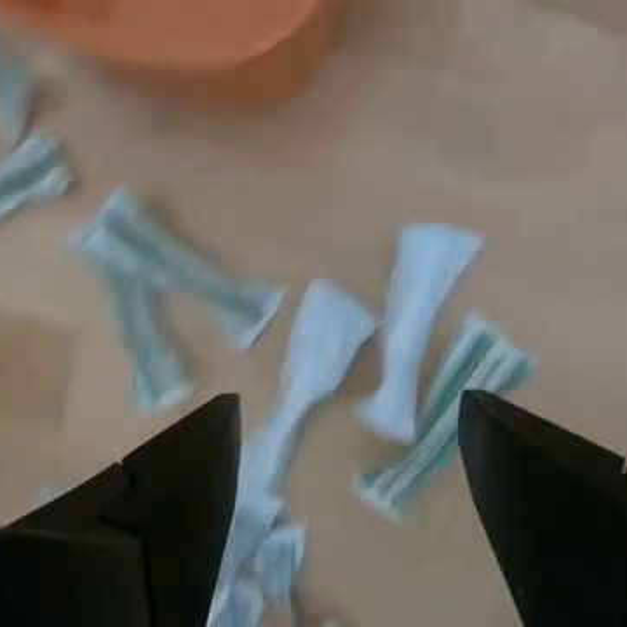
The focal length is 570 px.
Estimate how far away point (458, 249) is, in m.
0.230
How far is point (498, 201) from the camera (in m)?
0.227
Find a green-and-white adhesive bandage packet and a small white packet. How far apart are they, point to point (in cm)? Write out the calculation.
Green-and-white adhesive bandage packet: at (486, 364), depth ≈ 23.0 cm
Small white packet: at (439, 246), depth ≈ 23.2 cm
Offset in the image plane ≈ 5.2 cm
Depth offset = 23.2 - 23.0 = 0.2 cm
Distance = √(offset in the image plane² + depth offset²) = √(5.2² + 0.2²) = 5.2 cm
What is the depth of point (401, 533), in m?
0.239
